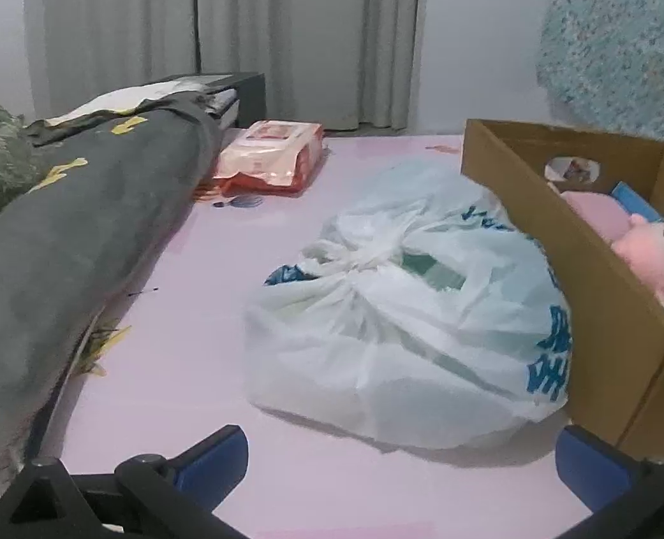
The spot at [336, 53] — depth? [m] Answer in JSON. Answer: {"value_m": 2.296}
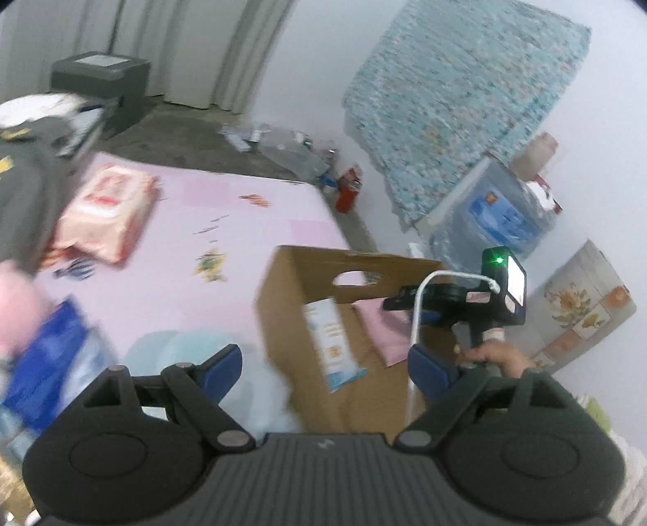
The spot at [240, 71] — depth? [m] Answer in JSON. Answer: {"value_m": 1.797}
